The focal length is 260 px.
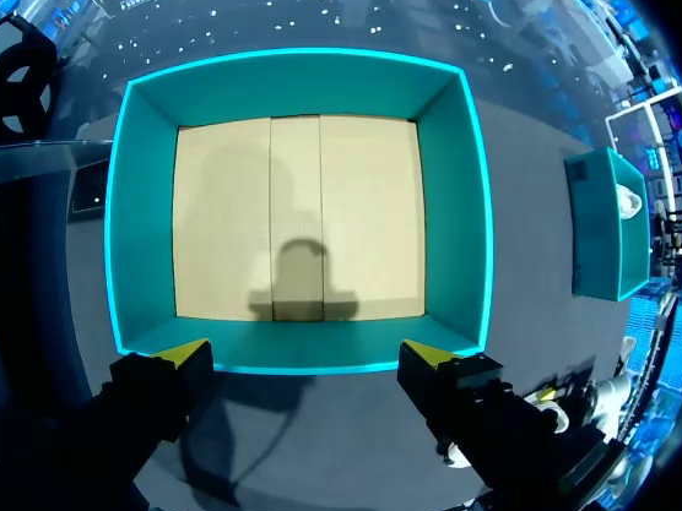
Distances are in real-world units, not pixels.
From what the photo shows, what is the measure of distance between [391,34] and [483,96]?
0.20 metres

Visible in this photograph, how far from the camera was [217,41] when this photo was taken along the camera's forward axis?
0.30 metres

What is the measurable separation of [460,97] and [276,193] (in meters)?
0.25

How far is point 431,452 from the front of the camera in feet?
1.24

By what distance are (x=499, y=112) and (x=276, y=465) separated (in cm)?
76.1

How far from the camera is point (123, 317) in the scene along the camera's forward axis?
0.19 metres

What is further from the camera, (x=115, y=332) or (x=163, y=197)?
(x=163, y=197)

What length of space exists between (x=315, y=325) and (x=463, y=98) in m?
0.32

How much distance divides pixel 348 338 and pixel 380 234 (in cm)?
14.4

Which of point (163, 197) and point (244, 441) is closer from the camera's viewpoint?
point (163, 197)

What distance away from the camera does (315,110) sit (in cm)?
31.1

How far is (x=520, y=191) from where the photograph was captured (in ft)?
1.24

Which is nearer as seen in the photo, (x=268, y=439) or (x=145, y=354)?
(x=145, y=354)

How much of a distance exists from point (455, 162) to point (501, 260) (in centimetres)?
21.2

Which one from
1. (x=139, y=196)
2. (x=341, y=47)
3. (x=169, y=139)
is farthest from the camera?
(x=341, y=47)

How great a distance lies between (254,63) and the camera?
19.6 centimetres

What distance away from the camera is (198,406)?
0.32 meters

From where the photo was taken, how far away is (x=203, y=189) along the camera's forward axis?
1.011ft

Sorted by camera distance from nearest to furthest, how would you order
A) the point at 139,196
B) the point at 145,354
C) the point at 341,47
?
the point at 145,354, the point at 139,196, the point at 341,47

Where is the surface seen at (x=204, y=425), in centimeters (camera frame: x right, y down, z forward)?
(-22.1, 29.0, 32.2)

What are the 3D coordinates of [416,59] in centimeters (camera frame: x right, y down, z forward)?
(8.4, -20.3, 20.6)

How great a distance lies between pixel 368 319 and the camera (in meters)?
0.34

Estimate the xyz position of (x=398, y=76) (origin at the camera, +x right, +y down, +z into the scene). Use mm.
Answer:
(68, -196, 233)
